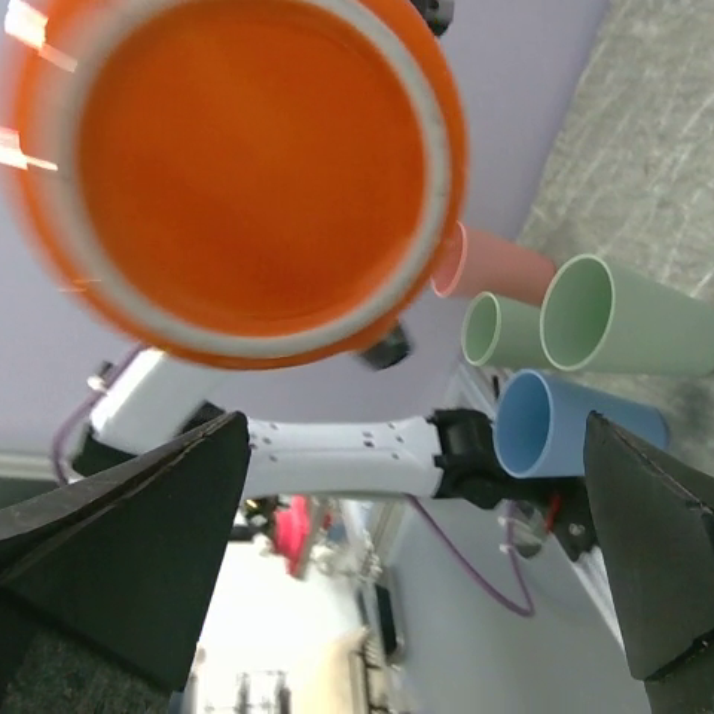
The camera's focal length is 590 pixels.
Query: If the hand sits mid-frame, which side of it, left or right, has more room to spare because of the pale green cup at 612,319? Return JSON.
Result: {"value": "left"}
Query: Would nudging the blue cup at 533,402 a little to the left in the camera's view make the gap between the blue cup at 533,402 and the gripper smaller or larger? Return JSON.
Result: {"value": "smaller"}
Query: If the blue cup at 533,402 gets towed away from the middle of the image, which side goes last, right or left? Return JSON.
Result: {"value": "left"}
